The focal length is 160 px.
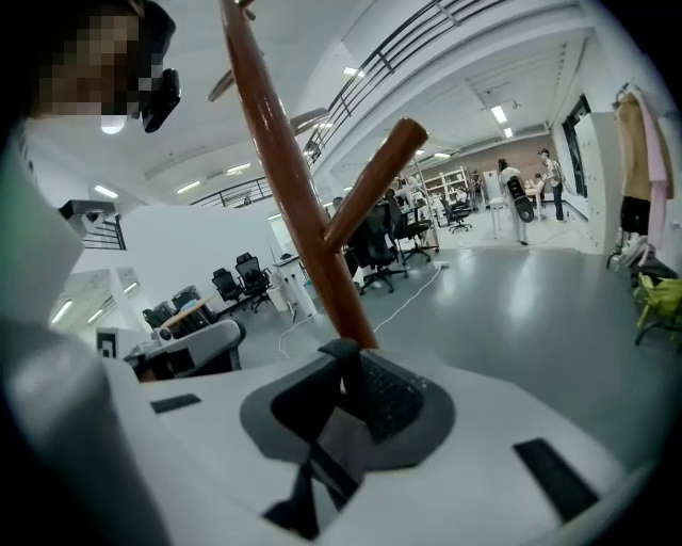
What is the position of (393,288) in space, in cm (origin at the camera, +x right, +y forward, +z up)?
(63.0, 199.5, -22.5)

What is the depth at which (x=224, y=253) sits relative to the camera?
3692mm

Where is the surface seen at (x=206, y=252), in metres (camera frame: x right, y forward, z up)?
(-3.590, 3.425, 0.484)

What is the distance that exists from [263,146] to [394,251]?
1.942m

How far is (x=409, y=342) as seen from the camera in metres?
1.152

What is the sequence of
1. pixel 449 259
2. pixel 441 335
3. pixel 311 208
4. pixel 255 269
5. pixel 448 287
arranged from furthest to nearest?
pixel 255 269 → pixel 449 259 → pixel 448 287 → pixel 441 335 → pixel 311 208

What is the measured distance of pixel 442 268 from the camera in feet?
6.578

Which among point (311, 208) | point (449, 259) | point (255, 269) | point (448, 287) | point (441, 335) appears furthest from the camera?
point (255, 269)

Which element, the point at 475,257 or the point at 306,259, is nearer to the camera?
the point at 306,259

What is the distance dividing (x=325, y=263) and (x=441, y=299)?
1.677 metres

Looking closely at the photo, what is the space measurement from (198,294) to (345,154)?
4747 millimetres

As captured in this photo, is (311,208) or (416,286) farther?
(416,286)

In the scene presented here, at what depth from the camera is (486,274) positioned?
148.6 cm

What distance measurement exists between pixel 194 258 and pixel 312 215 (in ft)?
16.137

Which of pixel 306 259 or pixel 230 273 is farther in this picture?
pixel 230 273

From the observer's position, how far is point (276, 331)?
82.03 inches

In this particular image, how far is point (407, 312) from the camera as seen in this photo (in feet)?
4.849

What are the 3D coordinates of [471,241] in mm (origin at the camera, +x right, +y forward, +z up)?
(2910, 3097, 670)

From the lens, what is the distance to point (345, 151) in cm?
314.3

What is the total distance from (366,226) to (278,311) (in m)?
2.071

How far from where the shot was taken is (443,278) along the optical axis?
1763mm

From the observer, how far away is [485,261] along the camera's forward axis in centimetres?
172.5

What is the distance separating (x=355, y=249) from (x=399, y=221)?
1050 mm
